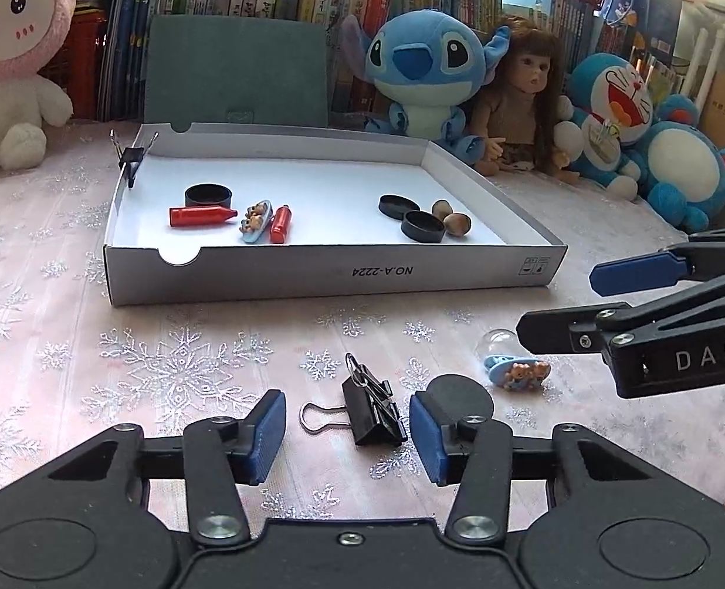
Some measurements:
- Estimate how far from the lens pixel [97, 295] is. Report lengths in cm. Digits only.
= 20.0
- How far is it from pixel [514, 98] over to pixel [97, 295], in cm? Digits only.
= 55.4
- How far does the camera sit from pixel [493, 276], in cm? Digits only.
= 28.2
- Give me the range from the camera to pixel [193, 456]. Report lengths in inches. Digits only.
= 3.2
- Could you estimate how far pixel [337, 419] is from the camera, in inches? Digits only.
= 7.0
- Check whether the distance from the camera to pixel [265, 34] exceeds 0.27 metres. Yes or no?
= Yes.
